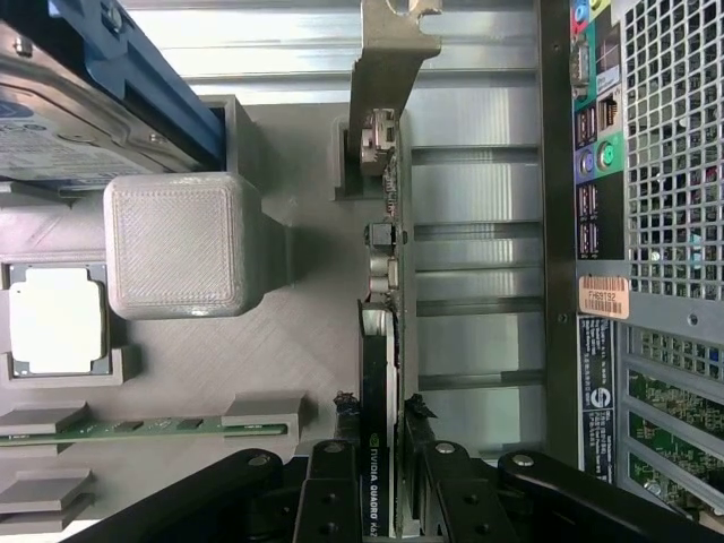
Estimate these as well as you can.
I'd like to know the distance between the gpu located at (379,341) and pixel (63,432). 17.1 centimeters.
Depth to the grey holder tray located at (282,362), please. 23.0 centimeters.
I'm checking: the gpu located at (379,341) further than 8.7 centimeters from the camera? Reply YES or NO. YES.
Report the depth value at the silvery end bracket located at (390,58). 10.5 centimeters.
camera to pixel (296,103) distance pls 22.8 centimeters.
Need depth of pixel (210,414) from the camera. 22.8 centimeters.
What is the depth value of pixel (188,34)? 23.0 centimeters.
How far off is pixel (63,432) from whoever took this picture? 21.2 centimeters.
